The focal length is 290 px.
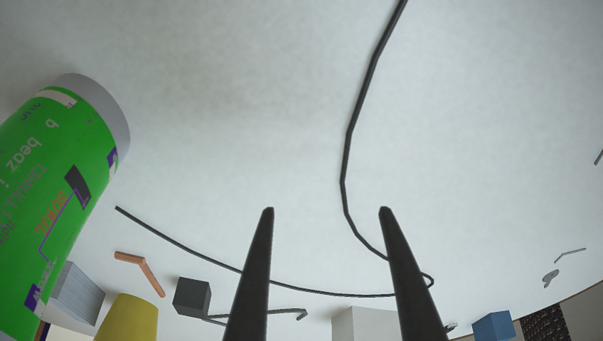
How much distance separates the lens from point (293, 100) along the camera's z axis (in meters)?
0.126

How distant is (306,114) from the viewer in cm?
13.1

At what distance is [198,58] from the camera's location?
0.112 m

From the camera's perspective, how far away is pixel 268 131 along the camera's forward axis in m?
0.137

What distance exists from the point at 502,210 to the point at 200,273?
0.836 ft

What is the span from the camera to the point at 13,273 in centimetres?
5.8

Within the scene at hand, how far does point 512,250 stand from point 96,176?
0.316 m

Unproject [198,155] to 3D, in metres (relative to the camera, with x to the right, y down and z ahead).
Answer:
(-0.055, -0.008, 0.148)

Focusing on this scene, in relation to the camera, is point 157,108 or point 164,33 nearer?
point 164,33

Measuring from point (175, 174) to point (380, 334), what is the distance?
254 millimetres

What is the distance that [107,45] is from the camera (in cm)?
10.5

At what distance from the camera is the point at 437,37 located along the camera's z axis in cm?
10.2

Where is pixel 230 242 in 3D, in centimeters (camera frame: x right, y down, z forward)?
(-5.2, 5.2, 20.2)

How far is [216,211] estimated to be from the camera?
179 mm

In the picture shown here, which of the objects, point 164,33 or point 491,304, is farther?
point 491,304

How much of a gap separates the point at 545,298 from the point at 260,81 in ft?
1.756

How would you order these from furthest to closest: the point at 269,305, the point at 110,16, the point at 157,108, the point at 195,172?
the point at 269,305, the point at 195,172, the point at 157,108, the point at 110,16
